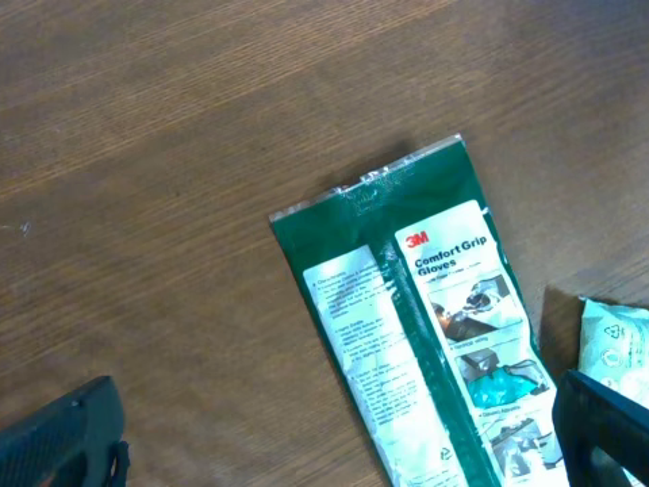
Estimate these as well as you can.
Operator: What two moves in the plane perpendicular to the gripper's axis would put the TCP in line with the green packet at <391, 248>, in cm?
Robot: right 3.5, down 6.4
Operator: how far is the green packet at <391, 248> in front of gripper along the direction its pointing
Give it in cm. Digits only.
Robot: 20.0
